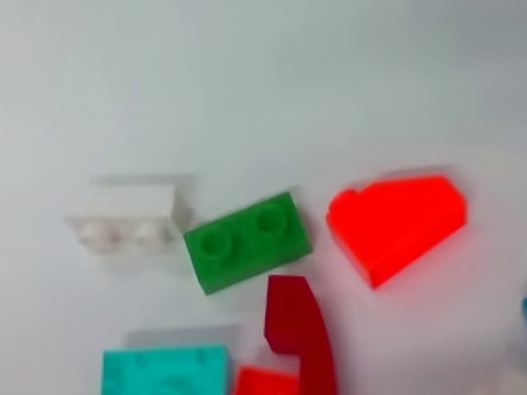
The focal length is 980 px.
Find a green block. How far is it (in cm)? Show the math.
Location: (262, 236)
Edge pixels: (193, 264), (302, 221)
Apparent size = sqrt((302 - 193)^2 + (264 - 221)^2) = 117 px
Real size ≈ 3.0 cm
Distance from the camera = focal length * real size / apparent size = 980 * 3.0 / 117 = 25.1 cm
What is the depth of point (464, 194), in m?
0.26
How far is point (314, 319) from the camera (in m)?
0.24
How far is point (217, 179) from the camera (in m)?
0.28
